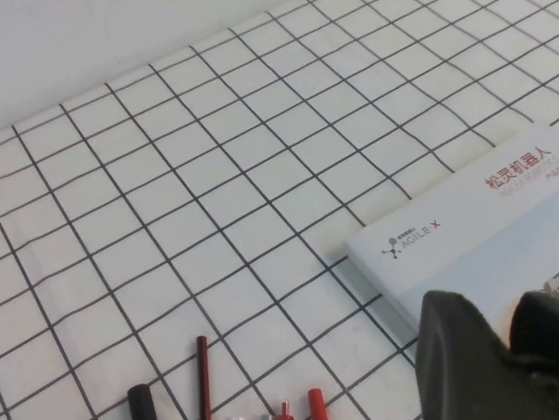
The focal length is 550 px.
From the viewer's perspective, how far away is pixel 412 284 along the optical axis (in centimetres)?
38.7

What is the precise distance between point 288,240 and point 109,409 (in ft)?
0.57

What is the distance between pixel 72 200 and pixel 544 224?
0.37 meters

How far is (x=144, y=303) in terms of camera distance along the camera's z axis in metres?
0.41

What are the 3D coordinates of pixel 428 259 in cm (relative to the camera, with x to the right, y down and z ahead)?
(10.7, 3.5, 39.8)

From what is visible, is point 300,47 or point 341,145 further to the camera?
point 300,47

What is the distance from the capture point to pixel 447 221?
41.8 centimetres

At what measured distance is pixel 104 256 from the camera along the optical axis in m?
0.43

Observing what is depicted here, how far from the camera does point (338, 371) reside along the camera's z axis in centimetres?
36.9

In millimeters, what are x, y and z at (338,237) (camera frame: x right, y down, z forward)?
(46, 21, 432)

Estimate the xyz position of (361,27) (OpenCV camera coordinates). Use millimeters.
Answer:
(86, -191, 588)

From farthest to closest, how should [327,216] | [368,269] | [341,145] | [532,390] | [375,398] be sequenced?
[341,145] > [327,216] > [368,269] > [375,398] > [532,390]

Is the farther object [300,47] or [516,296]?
[300,47]

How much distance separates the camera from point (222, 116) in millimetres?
519

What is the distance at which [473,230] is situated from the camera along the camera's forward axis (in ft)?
1.35

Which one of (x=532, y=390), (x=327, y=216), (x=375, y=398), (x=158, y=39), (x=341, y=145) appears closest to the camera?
(x=532, y=390)

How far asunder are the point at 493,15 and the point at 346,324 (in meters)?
0.39

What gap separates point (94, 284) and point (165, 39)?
0.27m

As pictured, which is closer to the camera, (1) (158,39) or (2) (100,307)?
(2) (100,307)

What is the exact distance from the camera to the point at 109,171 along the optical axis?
0.48m

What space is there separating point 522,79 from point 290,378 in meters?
0.36

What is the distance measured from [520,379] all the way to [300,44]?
539mm

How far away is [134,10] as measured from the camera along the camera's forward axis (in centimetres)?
51.7
